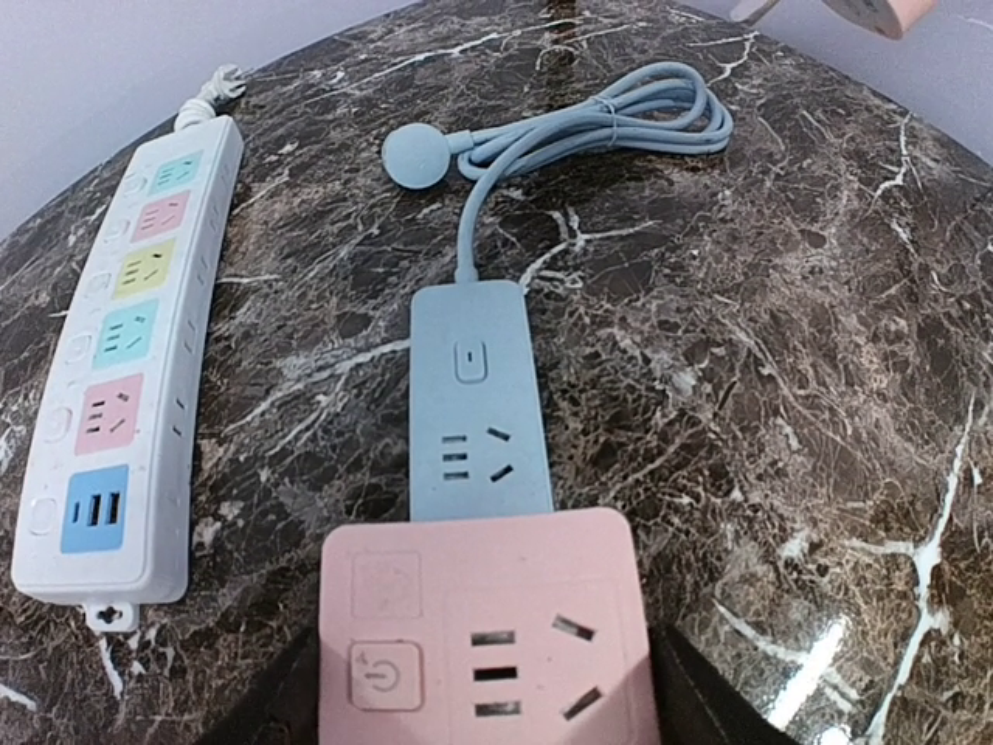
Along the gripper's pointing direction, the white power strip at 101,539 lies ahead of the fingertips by 5.2 cm.
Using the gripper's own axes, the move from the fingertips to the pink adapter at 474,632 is 0.4 cm to the left, 1.2 cm up and 0.3 cm back.
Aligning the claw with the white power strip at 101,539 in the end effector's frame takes 14.1 cm to the left and 3.0 cm down.
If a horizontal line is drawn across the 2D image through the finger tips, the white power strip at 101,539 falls above it.
